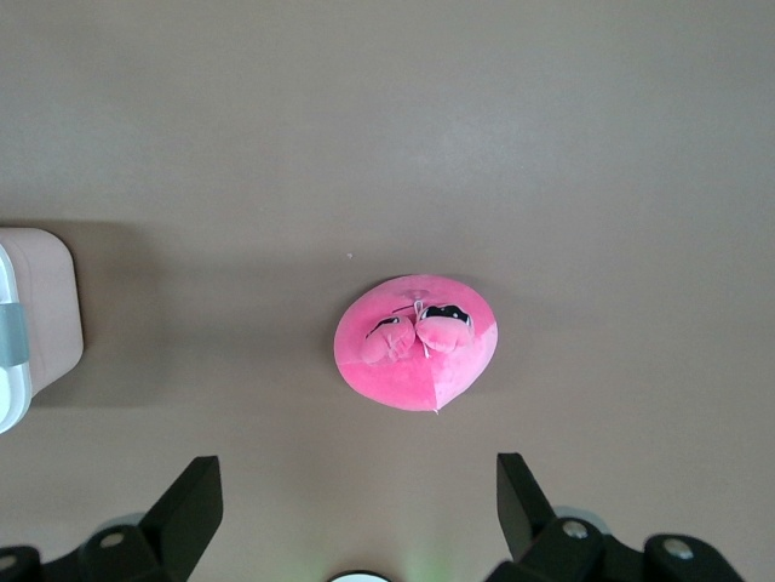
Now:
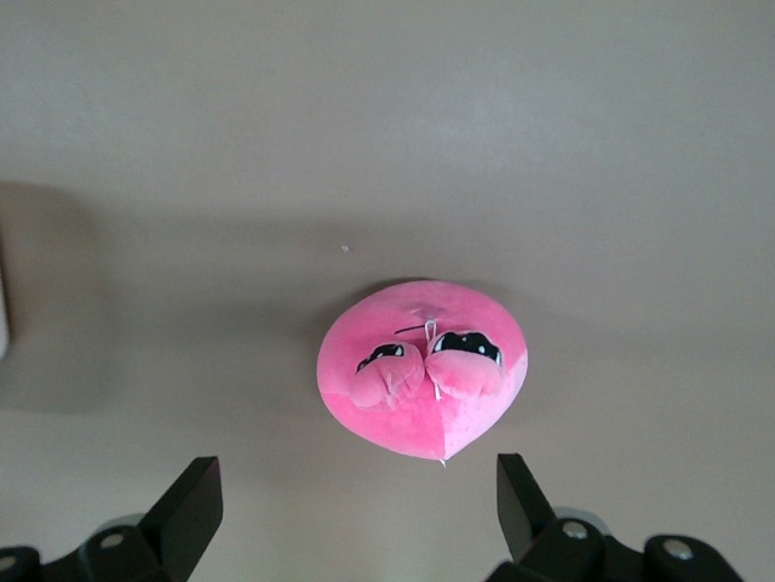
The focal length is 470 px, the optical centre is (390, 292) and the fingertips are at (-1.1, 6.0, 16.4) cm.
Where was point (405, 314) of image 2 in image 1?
[399, 298]
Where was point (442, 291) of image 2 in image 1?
[427, 280]
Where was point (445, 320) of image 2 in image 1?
[429, 300]
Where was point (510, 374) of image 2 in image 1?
[481, 338]
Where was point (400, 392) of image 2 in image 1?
[398, 347]
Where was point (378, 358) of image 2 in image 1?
[380, 326]
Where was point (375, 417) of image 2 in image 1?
[381, 376]
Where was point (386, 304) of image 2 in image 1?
[385, 293]
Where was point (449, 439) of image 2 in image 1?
[438, 388]
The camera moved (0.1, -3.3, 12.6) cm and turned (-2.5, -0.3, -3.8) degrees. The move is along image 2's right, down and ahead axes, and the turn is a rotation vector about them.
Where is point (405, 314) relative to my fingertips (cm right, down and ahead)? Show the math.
Match in image 1: (399, 298)
Lens distortion: small
Without the rotation = (399, 298) rotated by (2.5, 0.3, 3.8) degrees = (402, 278)
Disparity in y = 278 - 314 = -36 px
Pixels from centre = 278 - 292 = -14 px
Depth = (focal length * move down - pixels from centre * move ahead) / disparity = (470 * (-3.3) - (-14) * 12.6) / (-36) = (-1551 - (-176.4)) / (-36) = -1374.6 / (-36) = 38.2 cm
Right of the camera = (x - centre x) * depth / focal length = (405 - 390) * 38.2 / 470 = 1.2 cm
Down from the camera = (y - centre y) * depth / focal length = (314 - 292) * 38.2 / 470 = 1.8 cm
Offset = (right, down, depth) - fingertips = (1.2, 1.8, 38.2) - (-1.1, 6.0, 16.4) = (2.3, -4.2, 21.8) cm
Between the fingers? no
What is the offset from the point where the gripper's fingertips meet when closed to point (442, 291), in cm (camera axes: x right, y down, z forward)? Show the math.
Match in image 1: (427, 280)
Lens distortion: small
Without the rotation = (427, 280) rotated by (2.5, 0.3, 3.8) degrees = (431, 262)
Disparity in y = 262 - 291 = -29 px
Pixels from centre = 262 - 292 = -30 px
Depth = (focal length * move down - pixels from centre * move ahead) / disparity = (470 * (-3.3) - (-30) * 12.6) / (-29) = (-1551 - (-378)) / (-29) = -1173 / (-29) = 40.4 cm
Right of the camera = (x - centre x) * depth / focal length = (442 - 390) * 40.4 / 470 = 4.5 cm
Down from the camera = (y - centre y) * depth / focal length = (291 - 292) * 40.4 / 470 = -0.1 cm
Offset = (right, down, depth) - fingertips = (4.5, -0.1, 40.4) - (-1.1, 6.0, 16.4) = (5.6, -6.1, 24.0) cm
Between the fingers? no
